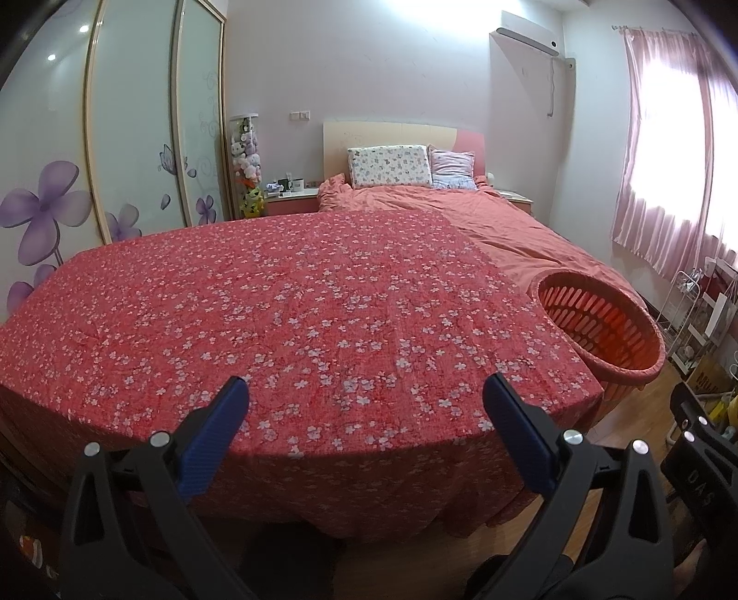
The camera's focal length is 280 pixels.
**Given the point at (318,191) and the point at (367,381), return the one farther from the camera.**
The point at (318,191).

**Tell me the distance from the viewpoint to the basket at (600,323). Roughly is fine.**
42 cm.

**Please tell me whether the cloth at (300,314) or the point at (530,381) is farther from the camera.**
The cloth at (300,314).

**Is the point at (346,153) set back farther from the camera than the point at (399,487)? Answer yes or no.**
Yes.

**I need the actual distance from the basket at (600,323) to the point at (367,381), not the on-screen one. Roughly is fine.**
50 cm.

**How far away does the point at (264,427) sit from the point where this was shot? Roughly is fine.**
19 cm.

